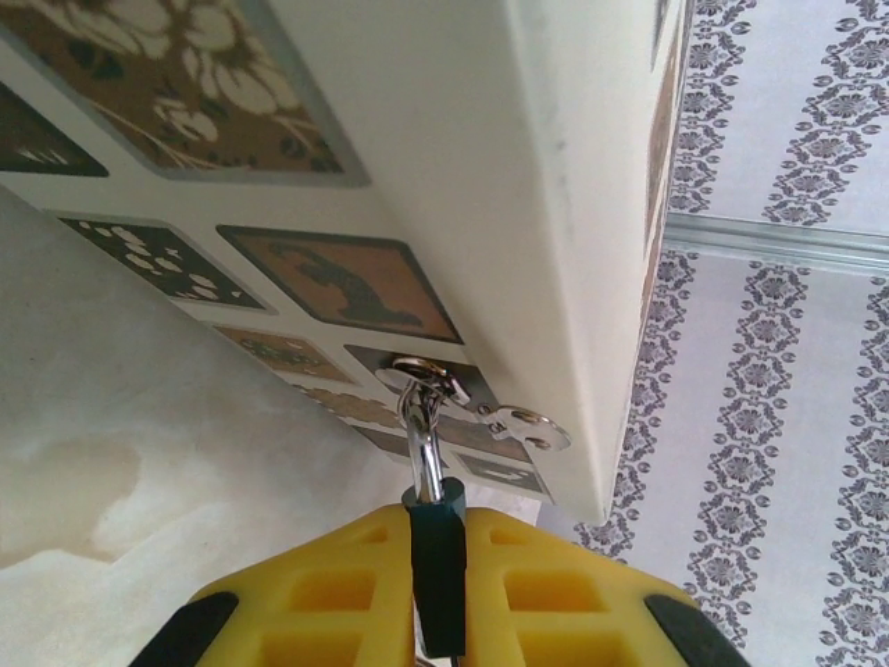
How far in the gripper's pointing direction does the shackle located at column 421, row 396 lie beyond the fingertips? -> About 1.3 cm along the axis.
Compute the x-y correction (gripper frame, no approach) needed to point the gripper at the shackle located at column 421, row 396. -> It's 0.3 cm to the left and 2.0 cm up.
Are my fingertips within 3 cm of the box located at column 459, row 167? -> No.
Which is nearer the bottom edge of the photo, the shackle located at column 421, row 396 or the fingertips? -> The fingertips are nearer the bottom of the photo than the shackle located at column 421, row 396.
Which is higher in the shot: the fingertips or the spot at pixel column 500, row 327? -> The spot at pixel column 500, row 327 is higher in the shot.
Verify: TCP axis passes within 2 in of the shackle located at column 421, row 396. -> Yes.
